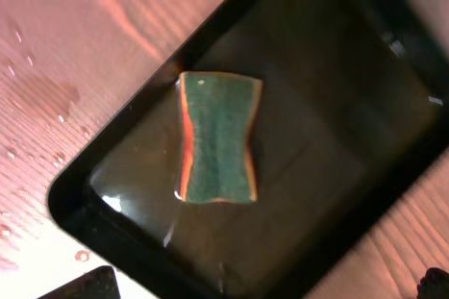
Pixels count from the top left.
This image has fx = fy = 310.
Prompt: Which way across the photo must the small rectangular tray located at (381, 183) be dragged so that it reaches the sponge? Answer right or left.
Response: left

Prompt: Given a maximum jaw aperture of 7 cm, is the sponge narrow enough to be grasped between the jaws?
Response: yes

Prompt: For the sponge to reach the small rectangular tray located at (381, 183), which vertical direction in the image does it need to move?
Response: down

